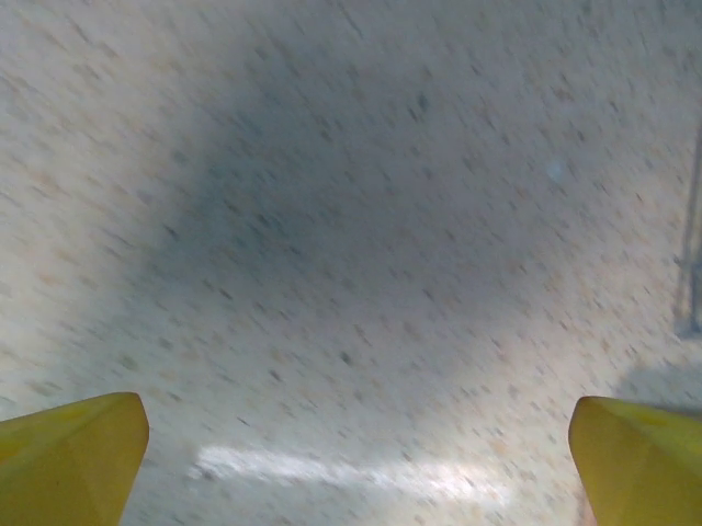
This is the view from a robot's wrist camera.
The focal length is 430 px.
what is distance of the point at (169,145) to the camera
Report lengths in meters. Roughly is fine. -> 0.15
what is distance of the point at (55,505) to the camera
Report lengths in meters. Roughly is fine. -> 0.07
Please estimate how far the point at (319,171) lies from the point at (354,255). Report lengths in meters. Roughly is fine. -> 0.03
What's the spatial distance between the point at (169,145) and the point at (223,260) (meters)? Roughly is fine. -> 0.05
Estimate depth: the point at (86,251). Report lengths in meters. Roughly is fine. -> 0.15
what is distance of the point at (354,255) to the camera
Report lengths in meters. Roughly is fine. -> 0.17
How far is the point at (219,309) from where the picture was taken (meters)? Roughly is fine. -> 0.16
